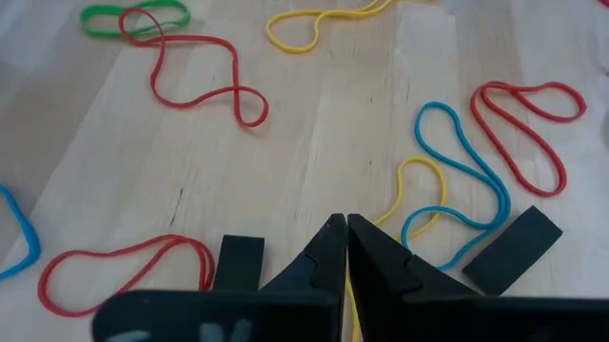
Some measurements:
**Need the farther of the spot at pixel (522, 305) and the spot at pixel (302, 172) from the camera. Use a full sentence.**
Out of the spot at pixel (522, 305) and the spot at pixel (302, 172), the one further from the camera is the spot at pixel (302, 172).

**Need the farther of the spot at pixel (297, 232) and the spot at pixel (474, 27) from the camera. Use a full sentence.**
Out of the spot at pixel (297, 232) and the spot at pixel (474, 27), the one further from the camera is the spot at pixel (474, 27).

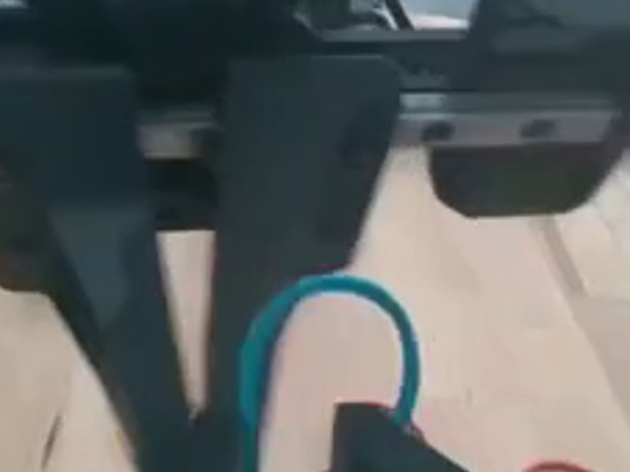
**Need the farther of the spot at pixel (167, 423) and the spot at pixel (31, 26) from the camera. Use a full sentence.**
Out of the spot at pixel (167, 423) and the spot at pixel (31, 26), the one further from the camera is the spot at pixel (31, 26).

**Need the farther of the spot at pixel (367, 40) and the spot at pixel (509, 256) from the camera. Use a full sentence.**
Out of the spot at pixel (367, 40) and the spot at pixel (509, 256), the one further from the camera is the spot at pixel (509, 256).

